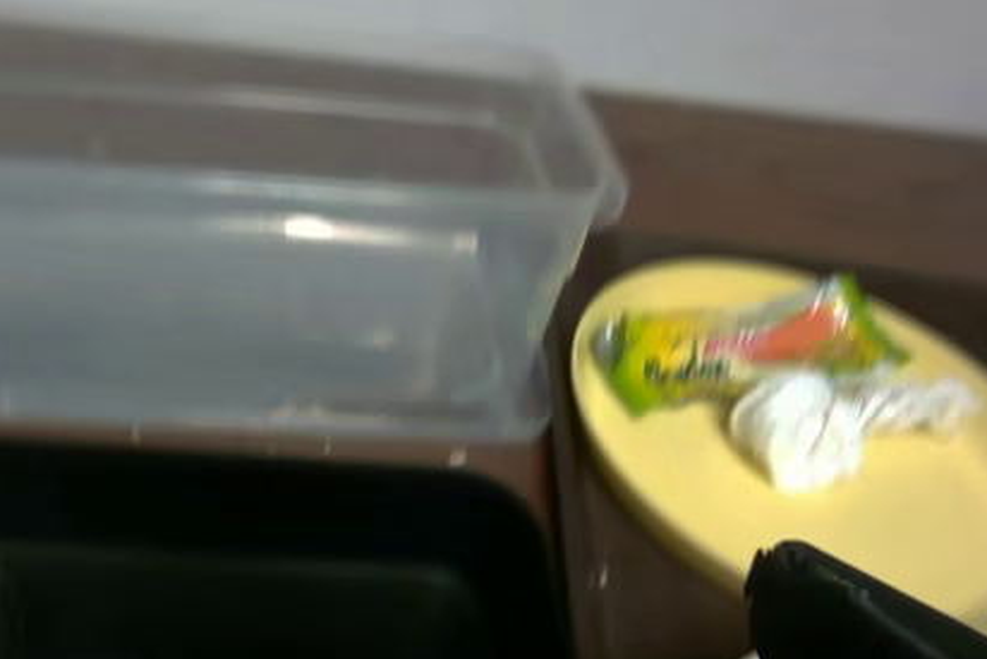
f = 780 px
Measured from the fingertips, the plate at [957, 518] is 0.291 metres away.
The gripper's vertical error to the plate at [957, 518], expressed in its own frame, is 0.122 metres down.
